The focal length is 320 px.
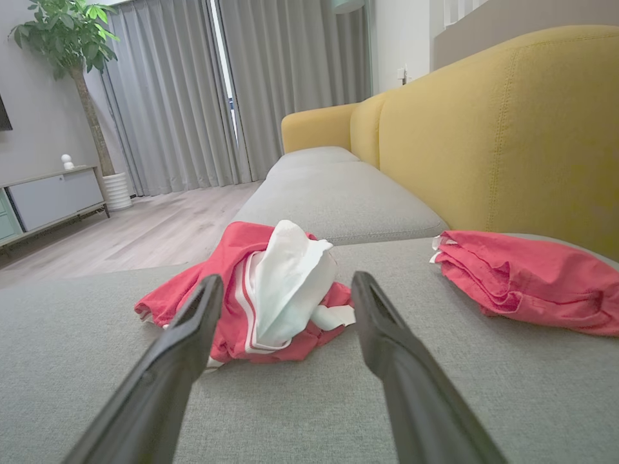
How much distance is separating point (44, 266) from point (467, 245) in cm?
229.5

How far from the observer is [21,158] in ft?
7.823

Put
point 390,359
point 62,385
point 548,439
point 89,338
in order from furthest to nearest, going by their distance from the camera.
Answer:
point 89,338
point 62,385
point 548,439
point 390,359

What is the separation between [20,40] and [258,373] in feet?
12.064

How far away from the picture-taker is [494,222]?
65.3 centimetres

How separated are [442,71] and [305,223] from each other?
56.3cm

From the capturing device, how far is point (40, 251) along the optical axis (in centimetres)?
208.0

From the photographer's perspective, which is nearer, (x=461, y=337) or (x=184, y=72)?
(x=461, y=337)

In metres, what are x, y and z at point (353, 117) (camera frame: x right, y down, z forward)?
(0.334, -0.879, 2.565)

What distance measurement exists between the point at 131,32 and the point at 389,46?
2768 mm

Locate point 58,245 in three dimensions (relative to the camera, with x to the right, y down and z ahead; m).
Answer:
(-1.832, 0.095, 2.158)

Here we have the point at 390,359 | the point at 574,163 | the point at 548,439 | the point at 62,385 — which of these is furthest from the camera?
the point at 574,163

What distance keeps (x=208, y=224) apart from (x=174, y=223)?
0.362m

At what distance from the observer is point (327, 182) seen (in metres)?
1.106

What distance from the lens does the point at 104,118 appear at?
3517 mm

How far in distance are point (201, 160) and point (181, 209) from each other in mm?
1137

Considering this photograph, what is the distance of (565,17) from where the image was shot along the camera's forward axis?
81.8 centimetres

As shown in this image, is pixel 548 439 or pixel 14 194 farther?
pixel 14 194

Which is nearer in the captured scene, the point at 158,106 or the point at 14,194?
the point at 14,194

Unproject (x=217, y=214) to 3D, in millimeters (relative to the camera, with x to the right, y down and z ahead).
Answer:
(-734, -141, 2504)

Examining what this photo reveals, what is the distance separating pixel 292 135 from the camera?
286.5 centimetres

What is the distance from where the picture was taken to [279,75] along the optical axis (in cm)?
353.3

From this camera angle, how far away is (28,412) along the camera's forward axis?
0.236 meters
